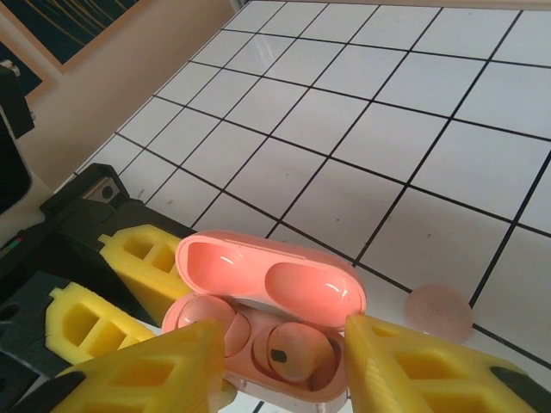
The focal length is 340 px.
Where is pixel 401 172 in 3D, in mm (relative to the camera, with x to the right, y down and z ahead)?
(135, -40, 362)

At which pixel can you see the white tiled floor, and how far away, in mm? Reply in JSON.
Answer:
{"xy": [380, 129], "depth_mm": 405}

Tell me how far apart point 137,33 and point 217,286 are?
0.690 meters

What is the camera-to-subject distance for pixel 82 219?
13.2 centimetres

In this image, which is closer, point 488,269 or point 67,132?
point 488,269

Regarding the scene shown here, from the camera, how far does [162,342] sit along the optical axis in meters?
0.076

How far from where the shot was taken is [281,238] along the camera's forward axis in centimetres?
37.0

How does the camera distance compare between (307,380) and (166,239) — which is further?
(166,239)

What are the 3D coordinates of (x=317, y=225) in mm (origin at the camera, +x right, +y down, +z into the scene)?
(45, 17, 363)

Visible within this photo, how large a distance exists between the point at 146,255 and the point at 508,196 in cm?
32.1

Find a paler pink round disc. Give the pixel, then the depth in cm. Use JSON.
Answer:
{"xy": [439, 312], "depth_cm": 27.7}

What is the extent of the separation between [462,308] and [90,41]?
0.688 m

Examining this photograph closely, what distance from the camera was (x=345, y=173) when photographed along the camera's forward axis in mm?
387

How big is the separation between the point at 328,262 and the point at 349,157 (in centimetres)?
32.6

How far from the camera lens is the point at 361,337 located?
0.076 meters

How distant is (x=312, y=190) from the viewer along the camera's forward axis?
15.39 inches

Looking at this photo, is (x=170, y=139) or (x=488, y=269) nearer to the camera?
(x=488, y=269)

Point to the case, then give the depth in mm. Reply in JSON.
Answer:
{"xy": [270, 275], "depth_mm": 100}

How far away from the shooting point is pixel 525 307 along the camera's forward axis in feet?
0.852

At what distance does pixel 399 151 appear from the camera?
0.379 meters
